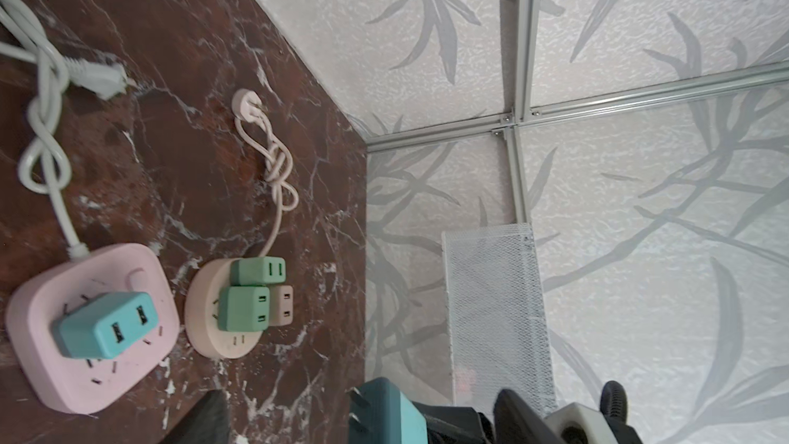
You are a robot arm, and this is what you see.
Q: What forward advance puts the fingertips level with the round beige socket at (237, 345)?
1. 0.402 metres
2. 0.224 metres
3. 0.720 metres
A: 2
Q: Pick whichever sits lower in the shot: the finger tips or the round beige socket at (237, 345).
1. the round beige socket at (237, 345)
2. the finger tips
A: 2
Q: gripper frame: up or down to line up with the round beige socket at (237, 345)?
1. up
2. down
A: 2
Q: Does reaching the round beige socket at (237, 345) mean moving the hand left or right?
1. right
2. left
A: 2
